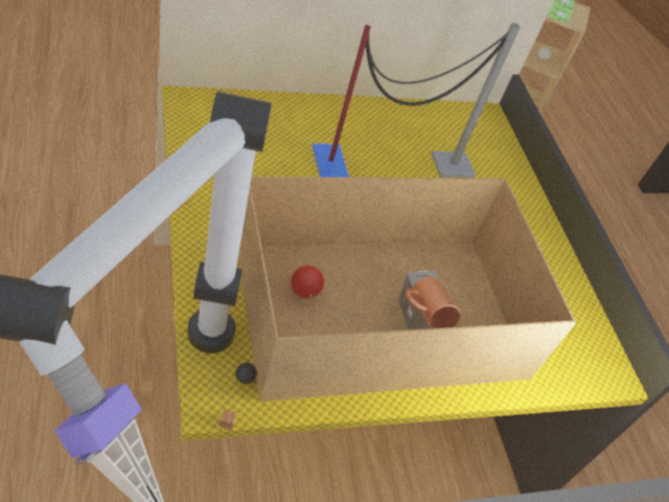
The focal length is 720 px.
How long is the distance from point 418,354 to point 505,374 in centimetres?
26.0

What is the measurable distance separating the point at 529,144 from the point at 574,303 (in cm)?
54.2

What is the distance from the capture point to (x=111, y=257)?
87.4 centimetres

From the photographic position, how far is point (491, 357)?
1.454 metres

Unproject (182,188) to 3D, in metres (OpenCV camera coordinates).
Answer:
(-0.199, -0.081, 0.942)

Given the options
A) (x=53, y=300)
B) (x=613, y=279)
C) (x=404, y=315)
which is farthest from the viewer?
(x=613, y=279)

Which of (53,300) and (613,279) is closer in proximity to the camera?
(53,300)

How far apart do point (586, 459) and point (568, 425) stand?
10.6cm

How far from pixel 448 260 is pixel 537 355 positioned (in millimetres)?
354

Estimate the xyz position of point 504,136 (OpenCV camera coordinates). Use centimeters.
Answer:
(50.4, -34.0, 213.4)

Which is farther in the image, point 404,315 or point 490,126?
point 490,126

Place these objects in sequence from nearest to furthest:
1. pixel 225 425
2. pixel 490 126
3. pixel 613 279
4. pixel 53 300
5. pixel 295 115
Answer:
1. pixel 53 300
2. pixel 225 425
3. pixel 613 279
4. pixel 295 115
5. pixel 490 126

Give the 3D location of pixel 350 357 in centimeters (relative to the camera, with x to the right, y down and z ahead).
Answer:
(3.0, 19.8, 133.9)

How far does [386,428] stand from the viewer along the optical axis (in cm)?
218.7

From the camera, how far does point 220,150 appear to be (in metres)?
0.982

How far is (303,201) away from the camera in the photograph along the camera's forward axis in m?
1.571

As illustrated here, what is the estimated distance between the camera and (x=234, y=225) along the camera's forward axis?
1182 mm

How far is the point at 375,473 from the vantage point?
208.5 cm

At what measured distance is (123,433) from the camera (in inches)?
35.54

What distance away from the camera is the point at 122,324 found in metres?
2.230

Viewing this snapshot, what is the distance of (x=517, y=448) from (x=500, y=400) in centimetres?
71.2

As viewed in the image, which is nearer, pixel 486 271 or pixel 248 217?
pixel 248 217

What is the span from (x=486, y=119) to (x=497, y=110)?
0.071 m
